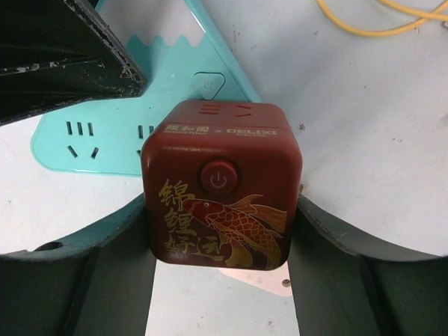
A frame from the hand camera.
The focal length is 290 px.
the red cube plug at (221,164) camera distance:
4 in
